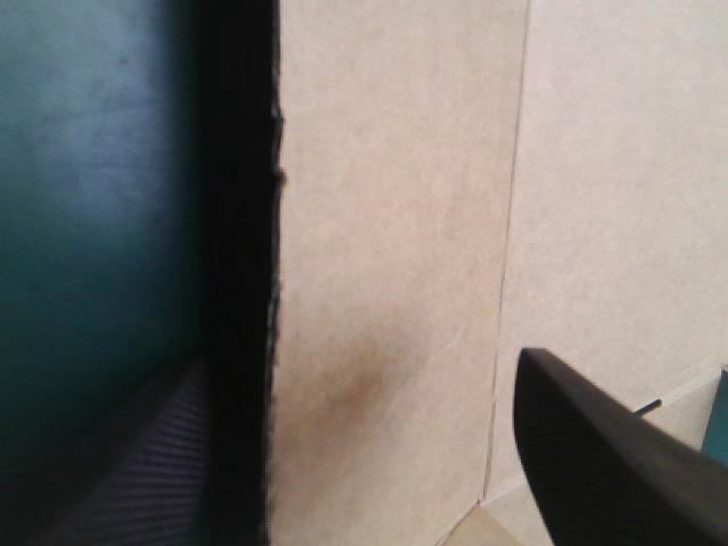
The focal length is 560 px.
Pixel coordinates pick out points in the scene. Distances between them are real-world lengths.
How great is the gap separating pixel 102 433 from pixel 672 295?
0.245 metres

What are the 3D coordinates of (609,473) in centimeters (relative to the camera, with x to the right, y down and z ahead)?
(3.6, 3.3, 8.1)

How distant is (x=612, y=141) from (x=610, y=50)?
0.031 meters

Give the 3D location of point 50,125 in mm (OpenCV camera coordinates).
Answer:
(-52, -20, 96)

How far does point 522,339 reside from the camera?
0.193 m

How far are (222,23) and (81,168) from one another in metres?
0.037

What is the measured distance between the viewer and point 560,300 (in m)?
0.202

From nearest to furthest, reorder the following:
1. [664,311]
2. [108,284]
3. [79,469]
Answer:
[79,469] → [108,284] → [664,311]

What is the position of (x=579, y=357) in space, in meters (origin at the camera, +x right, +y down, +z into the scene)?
(0.086, 0.044, 0.220)

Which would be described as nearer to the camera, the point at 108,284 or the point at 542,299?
the point at 108,284

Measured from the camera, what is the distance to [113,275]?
0.357ft

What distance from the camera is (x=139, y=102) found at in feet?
0.341

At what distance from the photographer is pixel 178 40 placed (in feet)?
0.344

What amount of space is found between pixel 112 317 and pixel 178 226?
2.2cm

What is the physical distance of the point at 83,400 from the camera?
0.111m

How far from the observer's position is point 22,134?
95 millimetres

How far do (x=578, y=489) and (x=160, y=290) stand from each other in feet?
0.277

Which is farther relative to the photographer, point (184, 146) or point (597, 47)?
point (597, 47)

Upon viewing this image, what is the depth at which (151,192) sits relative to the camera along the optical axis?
10.9 centimetres

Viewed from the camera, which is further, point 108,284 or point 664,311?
point 664,311

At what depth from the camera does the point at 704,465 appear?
0.247 feet

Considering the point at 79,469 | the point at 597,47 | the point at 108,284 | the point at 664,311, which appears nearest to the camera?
the point at 79,469
